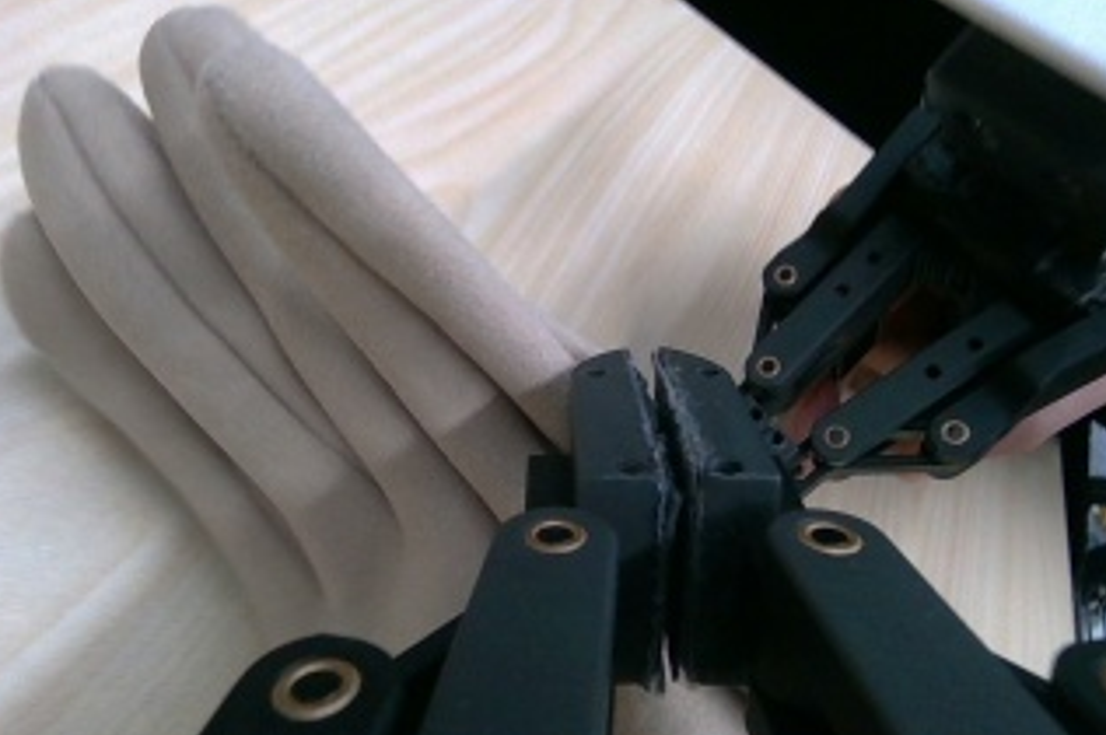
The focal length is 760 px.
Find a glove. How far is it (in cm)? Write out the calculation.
Position in the image: (253, 299)
Edges: (143, 453), (407, 183)
Size in pixels = sqrt((407 - 143)^2 + (453 - 183)^2) = 378 px
Real size ≈ 6.5 cm
Distance from the camera = focal length * real size / size in pixels = 760 * 6.5 / 378 = 13.1 cm
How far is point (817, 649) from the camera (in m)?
0.061
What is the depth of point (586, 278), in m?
0.228
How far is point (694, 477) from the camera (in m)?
0.080
